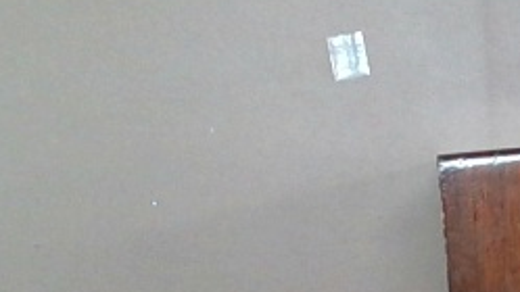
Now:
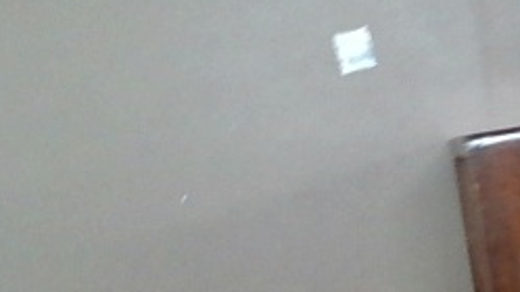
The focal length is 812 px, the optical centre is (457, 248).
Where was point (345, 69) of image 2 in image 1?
[337, 76]
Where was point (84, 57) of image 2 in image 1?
[60, 45]
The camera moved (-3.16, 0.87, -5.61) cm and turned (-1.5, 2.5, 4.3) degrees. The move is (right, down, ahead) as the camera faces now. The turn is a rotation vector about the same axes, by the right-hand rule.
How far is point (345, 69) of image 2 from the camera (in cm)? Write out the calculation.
In image 1: (337, 76)
Lens distortion: small
Without the rotation = (337, 76) rotated by (1.5, -2.5, -4.3) degrees = (286, 63)
Disparity in x = 286 − 345 = -59 px
Pixels from centre = 286 − 457 = -171 px
Depth = (focal length × move right − pixels from centre × move ahead) ÷ disparity = (812 × (-3.16) − (-171) × (-5.61)) ÷ (-59) = (-2565.92 − 959.31) ÷ (-59) = -3525.23 ÷ (-59) = 59.7 cm
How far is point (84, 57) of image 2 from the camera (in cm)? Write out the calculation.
In image 1: (60, 45)
Lens distortion: small
Without the rotation = (60, 45) rotated by (1.5, -2.5, -4.3) degrees = (-3, 50)
Disparity in x = -3 − 84 = -87 px
Pixels from centre = -3 − 457 = -460 px
Depth = (focal length × move right − pixels from centre × move ahead) ÷ disparity = (812 × (-3.16) − (-460) × (-5.61)) ÷ (-87) = (-2565.92 − 2580.6) ÷ (-87) = -5146.52 ÷ (-87) = 59.2 cm
